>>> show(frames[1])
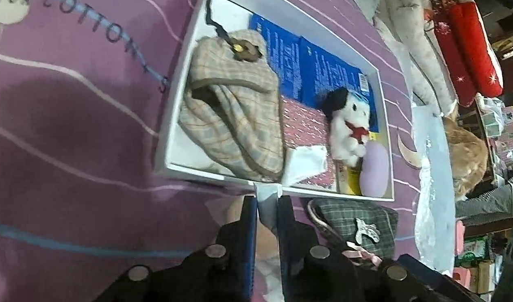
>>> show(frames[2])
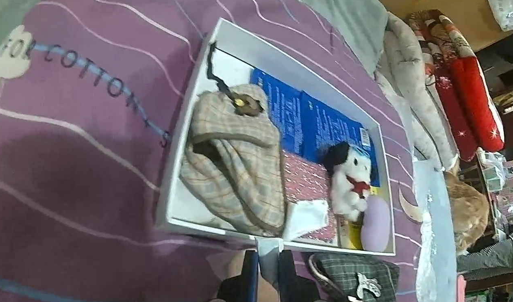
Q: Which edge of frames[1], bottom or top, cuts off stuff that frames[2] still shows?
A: top
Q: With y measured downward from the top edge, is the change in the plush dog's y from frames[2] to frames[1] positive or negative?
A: negative
